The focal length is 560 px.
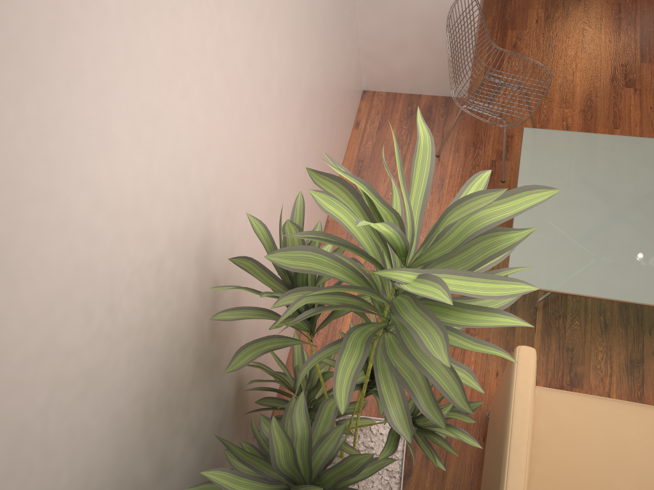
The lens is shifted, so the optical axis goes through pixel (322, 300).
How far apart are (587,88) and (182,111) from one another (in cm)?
312

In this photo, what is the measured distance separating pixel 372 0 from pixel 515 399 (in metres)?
2.52

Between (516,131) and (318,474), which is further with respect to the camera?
(516,131)

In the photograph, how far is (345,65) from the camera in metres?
3.33

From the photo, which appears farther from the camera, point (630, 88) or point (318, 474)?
point (630, 88)

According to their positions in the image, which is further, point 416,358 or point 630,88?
point 630,88

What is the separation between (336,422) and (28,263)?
1600mm

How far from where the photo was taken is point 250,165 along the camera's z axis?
2129 millimetres

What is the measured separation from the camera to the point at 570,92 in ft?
12.1

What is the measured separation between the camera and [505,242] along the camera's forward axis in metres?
1.13

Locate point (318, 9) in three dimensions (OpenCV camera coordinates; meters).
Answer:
(-0.02, -1.36, 2.65)

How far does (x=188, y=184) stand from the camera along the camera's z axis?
1.68m

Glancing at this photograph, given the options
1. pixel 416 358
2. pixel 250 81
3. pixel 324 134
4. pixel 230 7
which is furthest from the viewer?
pixel 324 134

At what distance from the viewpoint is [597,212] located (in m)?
2.61

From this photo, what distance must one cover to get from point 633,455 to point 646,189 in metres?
1.23

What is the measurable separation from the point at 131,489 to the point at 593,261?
208 centimetres

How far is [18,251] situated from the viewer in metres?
1.06

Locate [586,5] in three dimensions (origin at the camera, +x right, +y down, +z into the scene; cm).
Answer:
(190, -212, 405)

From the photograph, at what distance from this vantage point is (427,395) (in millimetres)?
1319

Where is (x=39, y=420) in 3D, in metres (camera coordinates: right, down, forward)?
(-0.60, 0.26, 1.20)

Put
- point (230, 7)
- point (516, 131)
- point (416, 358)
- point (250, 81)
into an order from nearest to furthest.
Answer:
point (416, 358) → point (230, 7) → point (250, 81) → point (516, 131)

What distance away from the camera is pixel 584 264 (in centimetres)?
249

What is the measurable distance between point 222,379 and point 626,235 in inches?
74.2
